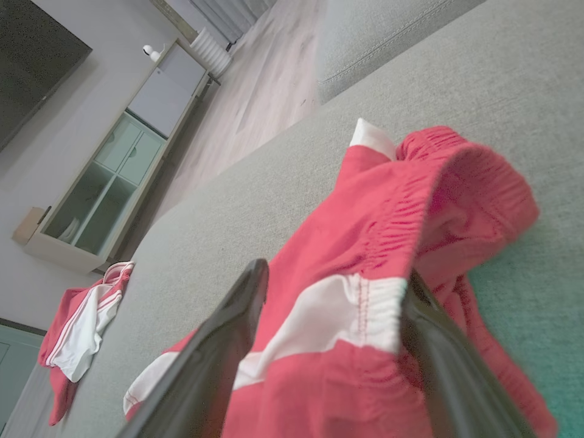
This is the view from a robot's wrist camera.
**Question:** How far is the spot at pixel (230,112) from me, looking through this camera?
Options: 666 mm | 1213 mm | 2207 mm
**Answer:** 2207 mm

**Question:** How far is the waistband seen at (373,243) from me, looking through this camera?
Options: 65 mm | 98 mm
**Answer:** 98 mm

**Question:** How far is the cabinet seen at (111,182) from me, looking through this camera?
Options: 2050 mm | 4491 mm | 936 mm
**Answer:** 2050 mm

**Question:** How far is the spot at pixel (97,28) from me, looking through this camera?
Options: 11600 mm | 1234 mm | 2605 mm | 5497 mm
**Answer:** 2605 mm

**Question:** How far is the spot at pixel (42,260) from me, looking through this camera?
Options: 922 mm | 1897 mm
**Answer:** 1897 mm

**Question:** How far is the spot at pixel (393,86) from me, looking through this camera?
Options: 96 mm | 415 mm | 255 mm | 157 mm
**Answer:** 255 mm

